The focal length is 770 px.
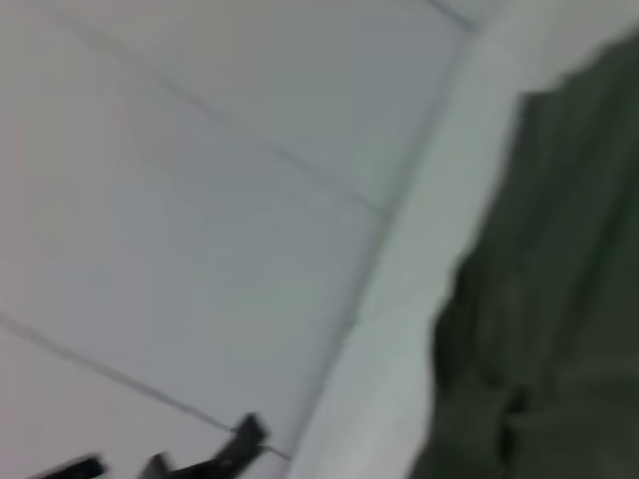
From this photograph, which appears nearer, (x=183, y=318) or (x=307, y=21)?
(x=183, y=318)

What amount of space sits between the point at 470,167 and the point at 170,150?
1.388 ft

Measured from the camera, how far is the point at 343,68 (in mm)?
1271

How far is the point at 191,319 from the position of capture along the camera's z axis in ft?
3.498

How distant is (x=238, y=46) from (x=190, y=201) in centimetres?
26.6

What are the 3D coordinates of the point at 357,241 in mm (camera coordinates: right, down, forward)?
(59, 3, 1199)

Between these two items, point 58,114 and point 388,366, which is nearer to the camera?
point 388,366

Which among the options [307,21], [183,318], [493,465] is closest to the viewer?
[493,465]

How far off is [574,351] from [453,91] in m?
0.872

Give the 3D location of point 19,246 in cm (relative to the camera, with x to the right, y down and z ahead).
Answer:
(-37.7, 0.9, 100.9)

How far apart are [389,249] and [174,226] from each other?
12.76 inches

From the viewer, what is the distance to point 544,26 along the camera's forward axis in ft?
3.519

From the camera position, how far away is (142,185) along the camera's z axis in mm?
1090

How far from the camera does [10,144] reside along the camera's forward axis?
1035 millimetres

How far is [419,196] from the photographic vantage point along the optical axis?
118.6cm

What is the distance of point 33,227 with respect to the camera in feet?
3.350

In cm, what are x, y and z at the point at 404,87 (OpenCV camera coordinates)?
(14.3, -25.7, 131.0)

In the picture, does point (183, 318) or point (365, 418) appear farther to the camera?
point (183, 318)

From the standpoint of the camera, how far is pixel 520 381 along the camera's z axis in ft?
1.928

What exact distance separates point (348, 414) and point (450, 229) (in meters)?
0.259

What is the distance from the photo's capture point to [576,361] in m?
0.533

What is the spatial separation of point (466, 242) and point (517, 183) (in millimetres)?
101

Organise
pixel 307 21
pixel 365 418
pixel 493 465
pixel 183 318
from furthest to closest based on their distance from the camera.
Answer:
1. pixel 307 21
2. pixel 183 318
3. pixel 365 418
4. pixel 493 465
